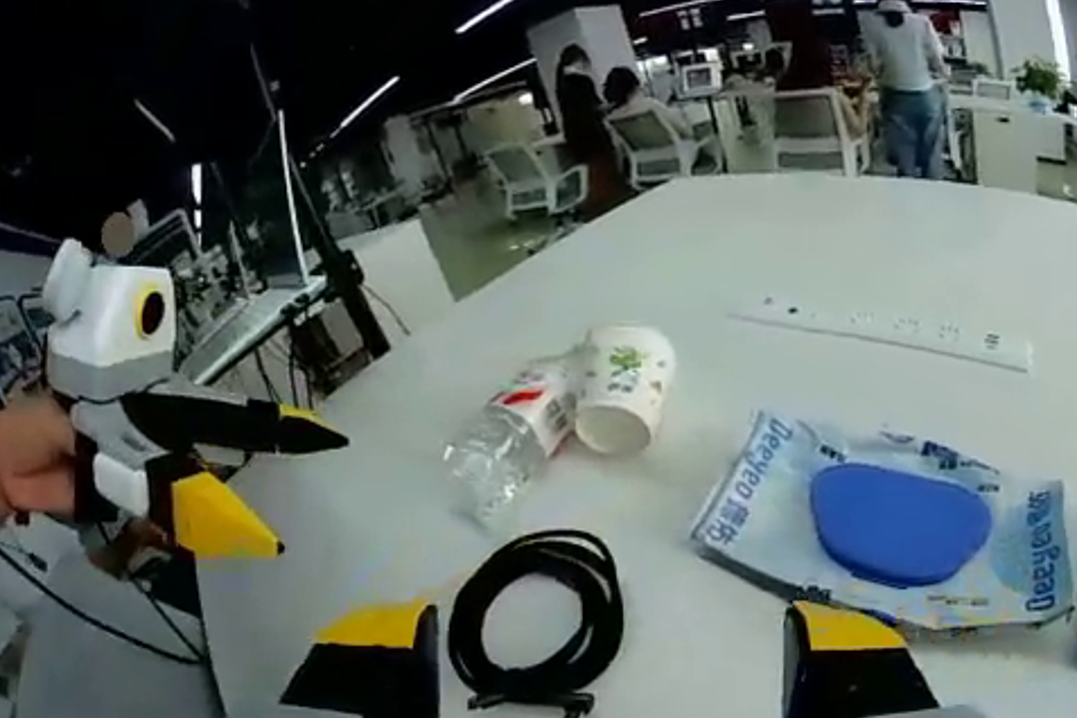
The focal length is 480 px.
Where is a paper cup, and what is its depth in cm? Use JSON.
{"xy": [628, 360], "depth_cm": 33.0}
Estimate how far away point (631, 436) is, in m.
0.320
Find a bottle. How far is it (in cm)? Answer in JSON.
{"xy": [518, 432], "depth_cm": 32.3}
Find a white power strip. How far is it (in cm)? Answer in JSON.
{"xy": [904, 330], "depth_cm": 35.6}
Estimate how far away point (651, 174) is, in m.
2.723
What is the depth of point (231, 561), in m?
0.351
